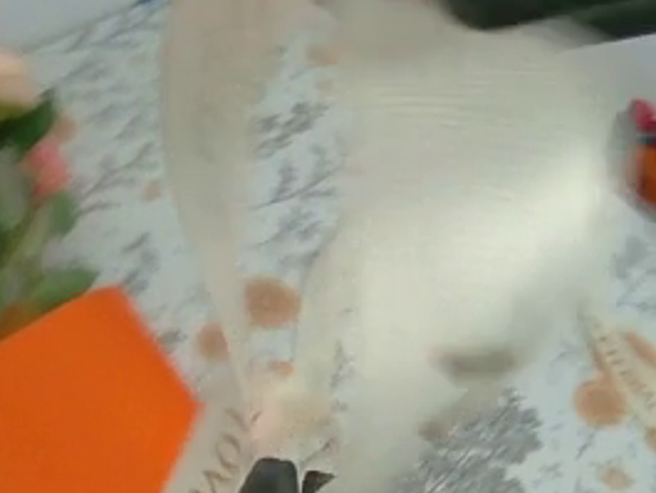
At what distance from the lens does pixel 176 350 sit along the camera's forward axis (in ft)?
1.76

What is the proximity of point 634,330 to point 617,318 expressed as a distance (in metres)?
0.01

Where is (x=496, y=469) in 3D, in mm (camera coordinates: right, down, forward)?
(91, 120, 515)

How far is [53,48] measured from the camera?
0.71 meters

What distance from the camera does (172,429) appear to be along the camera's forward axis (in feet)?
1.50

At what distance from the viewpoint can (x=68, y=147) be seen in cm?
64.0

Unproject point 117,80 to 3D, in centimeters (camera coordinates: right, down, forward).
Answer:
(-14.8, -11.5, 69.5)

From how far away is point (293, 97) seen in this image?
714 millimetres

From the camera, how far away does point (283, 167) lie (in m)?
0.66

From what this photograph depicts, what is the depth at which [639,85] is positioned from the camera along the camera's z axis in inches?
28.61

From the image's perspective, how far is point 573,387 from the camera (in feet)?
1.85

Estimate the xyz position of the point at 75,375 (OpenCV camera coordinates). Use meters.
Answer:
(-0.119, 0.060, 0.448)

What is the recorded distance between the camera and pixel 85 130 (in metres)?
0.65
